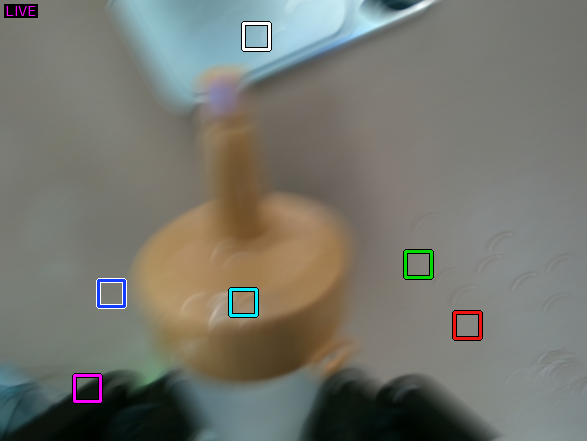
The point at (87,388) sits 10.8 centimeters from the camera.
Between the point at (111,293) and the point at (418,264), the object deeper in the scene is the point at (111,293).
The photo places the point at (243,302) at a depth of 10.7 centimeters.
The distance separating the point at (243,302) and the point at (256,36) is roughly 18.5 centimeters.
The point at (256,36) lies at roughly 22.4 centimeters from the camera.
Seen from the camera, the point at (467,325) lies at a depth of 37.5 centimeters.
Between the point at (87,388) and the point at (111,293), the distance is 35.9 centimeters.
